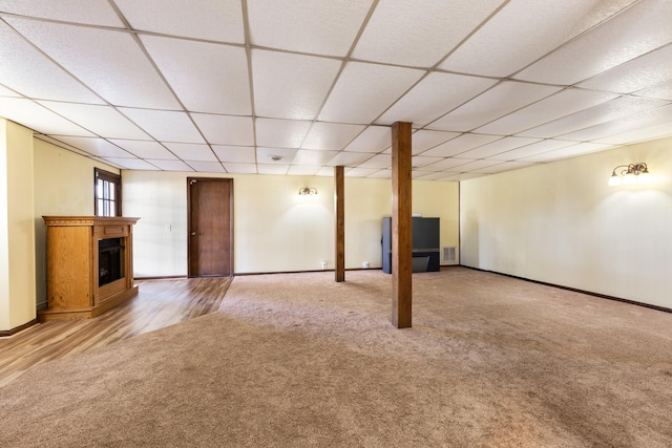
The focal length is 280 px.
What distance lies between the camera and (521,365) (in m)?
2.49

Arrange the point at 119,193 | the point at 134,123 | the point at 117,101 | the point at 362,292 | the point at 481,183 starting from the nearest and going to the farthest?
the point at 117,101, the point at 134,123, the point at 362,292, the point at 119,193, the point at 481,183

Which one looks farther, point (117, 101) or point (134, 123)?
point (134, 123)

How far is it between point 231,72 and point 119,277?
169 inches

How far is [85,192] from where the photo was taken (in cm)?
497

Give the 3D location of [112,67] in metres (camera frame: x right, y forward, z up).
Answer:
(-1.68, 2.12, 1.18)

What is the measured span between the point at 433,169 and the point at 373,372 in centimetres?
494

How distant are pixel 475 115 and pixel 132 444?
13.0 ft

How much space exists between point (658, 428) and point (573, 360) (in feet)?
2.86

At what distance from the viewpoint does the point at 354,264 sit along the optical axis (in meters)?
7.36

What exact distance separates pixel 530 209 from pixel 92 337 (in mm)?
7571

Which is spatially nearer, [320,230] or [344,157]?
[344,157]

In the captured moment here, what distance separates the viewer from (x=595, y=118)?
3207 millimetres

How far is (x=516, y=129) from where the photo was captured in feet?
11.8

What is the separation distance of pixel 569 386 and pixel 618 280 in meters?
3.64

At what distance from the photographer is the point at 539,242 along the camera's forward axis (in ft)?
19.0

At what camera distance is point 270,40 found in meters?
1.83

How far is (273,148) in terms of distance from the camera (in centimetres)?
447

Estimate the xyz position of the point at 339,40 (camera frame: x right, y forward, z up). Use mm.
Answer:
(24, 1829, 1194)

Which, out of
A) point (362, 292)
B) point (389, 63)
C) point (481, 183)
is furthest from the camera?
point (481, 183)

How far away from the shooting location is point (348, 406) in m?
1.94

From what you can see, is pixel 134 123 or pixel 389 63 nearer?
pixel 389 63

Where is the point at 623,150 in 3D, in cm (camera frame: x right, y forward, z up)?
(456, 446, 117)
